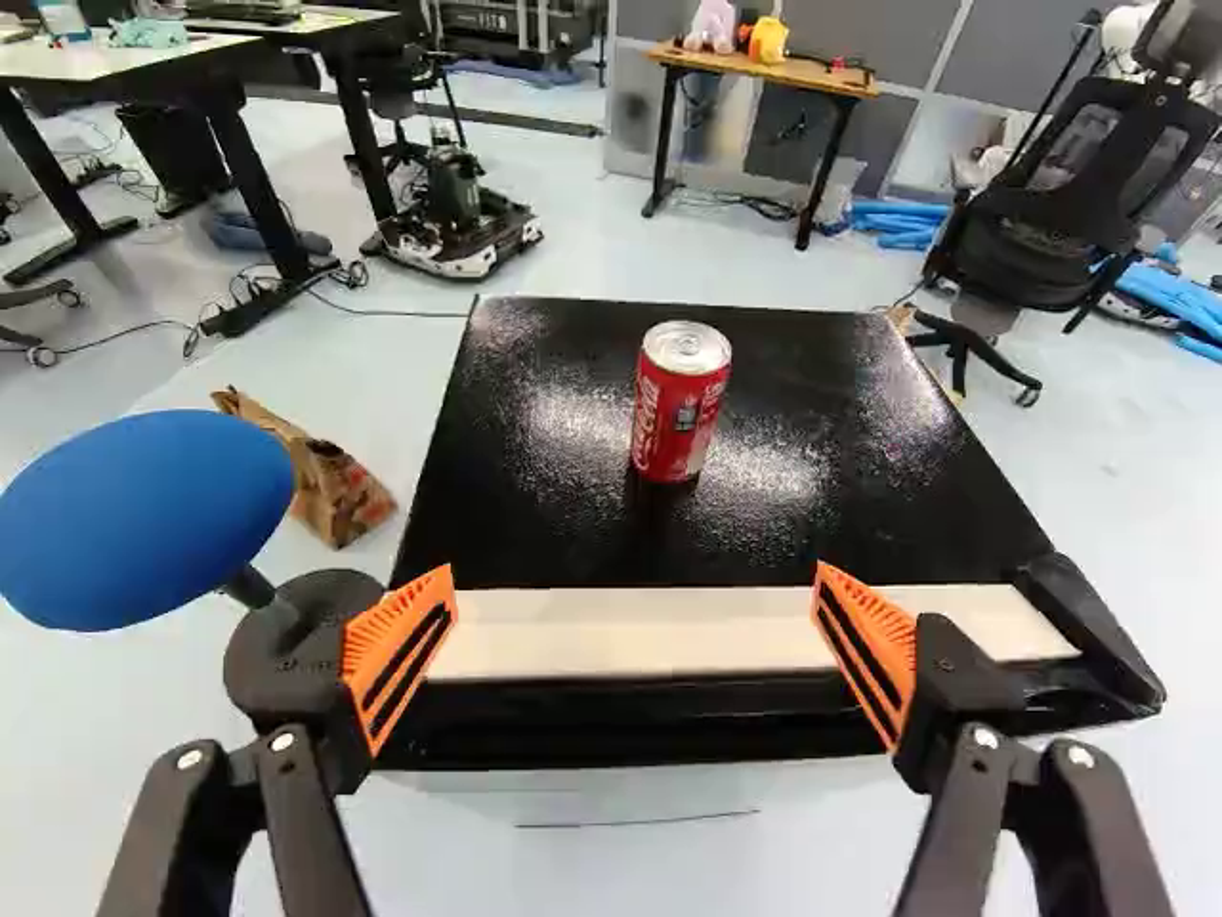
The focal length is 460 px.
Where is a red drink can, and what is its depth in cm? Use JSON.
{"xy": [682, 402], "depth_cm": 27.8}
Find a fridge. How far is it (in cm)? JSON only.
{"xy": [556, 505], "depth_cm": 32.6}
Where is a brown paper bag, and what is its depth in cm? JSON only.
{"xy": [340, 493], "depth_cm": 103.4}
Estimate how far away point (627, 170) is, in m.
2.91
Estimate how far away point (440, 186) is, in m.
1.86
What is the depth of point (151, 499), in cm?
51.2
